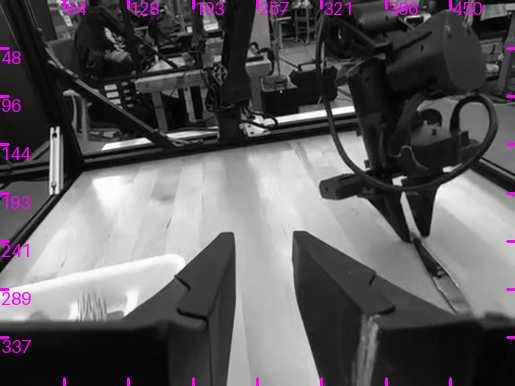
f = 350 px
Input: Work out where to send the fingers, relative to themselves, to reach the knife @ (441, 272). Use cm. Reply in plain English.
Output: The knife @ (441, 272) is 20.8 centimeters right, 14.9 centimeters down and 21.4 centimeters forward.
